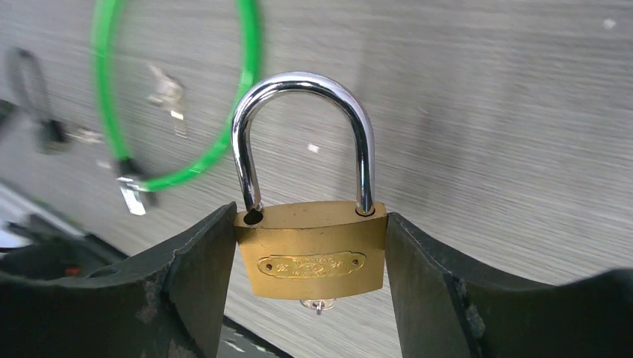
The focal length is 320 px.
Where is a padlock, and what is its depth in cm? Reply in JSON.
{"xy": [310, 242], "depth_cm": 13.0}
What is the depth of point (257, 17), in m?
0.235
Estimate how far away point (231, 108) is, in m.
0.269
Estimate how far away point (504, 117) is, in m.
0.180
